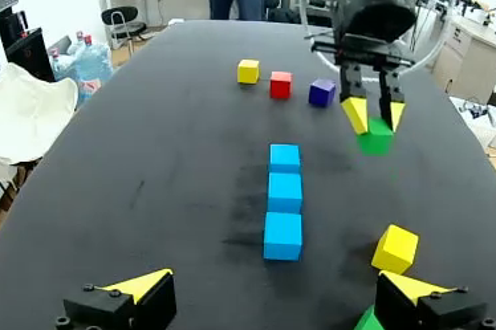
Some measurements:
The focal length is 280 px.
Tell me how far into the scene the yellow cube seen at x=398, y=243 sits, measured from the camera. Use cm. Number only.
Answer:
22.0
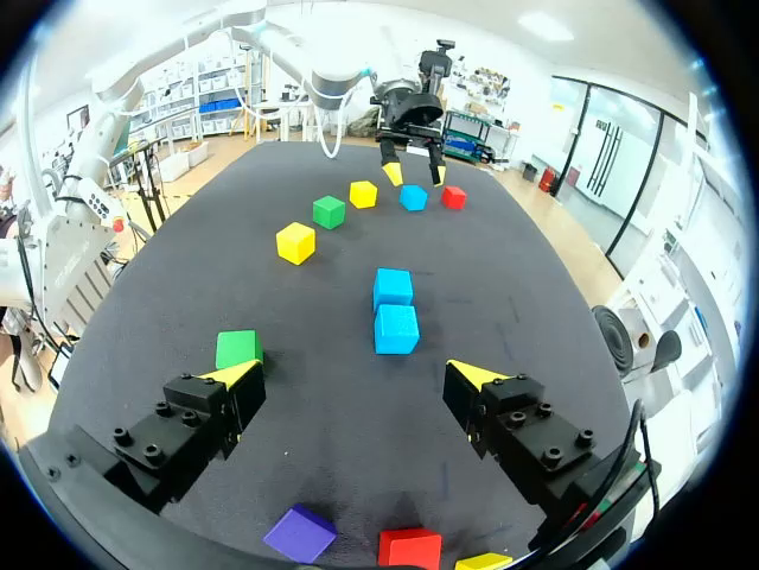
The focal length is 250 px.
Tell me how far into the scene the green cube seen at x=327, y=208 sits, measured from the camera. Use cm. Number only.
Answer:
30.1
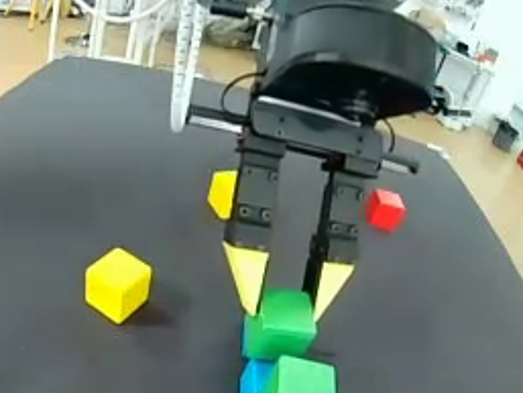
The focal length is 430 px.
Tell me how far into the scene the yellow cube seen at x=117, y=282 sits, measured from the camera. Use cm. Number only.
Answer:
25.4
